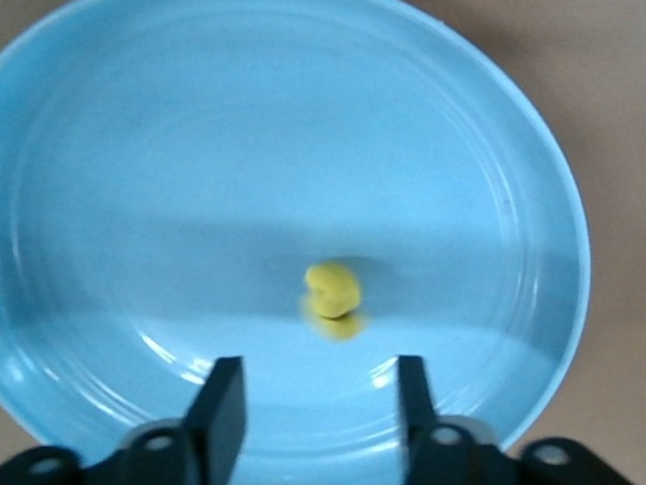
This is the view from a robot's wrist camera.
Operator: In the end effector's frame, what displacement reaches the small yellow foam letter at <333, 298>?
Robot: Right: 0.2 centimeters, up: 1.5 centimeters, forward: 3.4 centimeters
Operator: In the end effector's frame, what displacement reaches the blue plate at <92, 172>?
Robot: Left: 7.2 centimeters, up: 5.7 centimeters, forward: 2.4 centimeters
